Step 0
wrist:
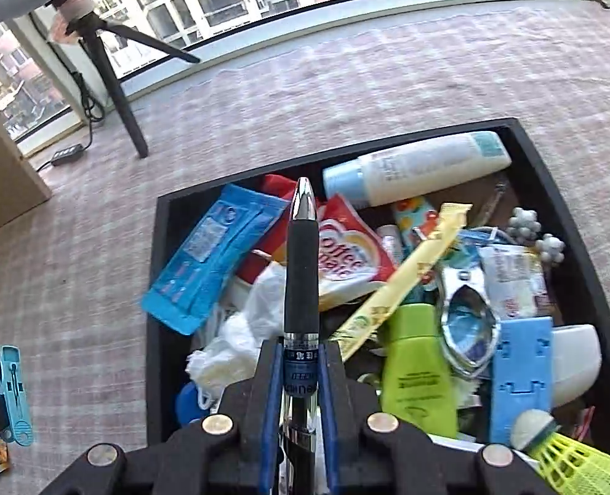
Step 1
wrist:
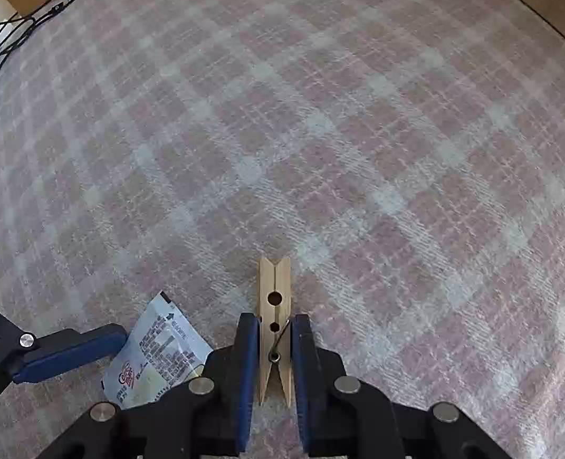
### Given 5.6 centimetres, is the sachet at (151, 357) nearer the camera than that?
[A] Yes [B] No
[B] No

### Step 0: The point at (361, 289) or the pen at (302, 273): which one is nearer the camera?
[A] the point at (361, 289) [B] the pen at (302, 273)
[B] the pen at (302, 273)

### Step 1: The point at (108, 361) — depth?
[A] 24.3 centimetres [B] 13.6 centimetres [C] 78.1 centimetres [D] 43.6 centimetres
[B] 13.6 centimetres

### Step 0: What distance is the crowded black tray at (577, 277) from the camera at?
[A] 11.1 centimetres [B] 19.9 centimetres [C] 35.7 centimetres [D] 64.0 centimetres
[B] 19.9 centimetres

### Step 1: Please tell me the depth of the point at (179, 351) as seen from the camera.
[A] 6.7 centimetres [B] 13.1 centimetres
[B] 13.1 centimetres

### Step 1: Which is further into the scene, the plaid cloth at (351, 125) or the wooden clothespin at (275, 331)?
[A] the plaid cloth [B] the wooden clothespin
[A] the plaid cloth

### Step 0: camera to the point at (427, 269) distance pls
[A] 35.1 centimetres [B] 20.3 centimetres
[B] 20.3 centimetres

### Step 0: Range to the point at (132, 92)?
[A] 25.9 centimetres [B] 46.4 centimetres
[B] 46.4 centimetres

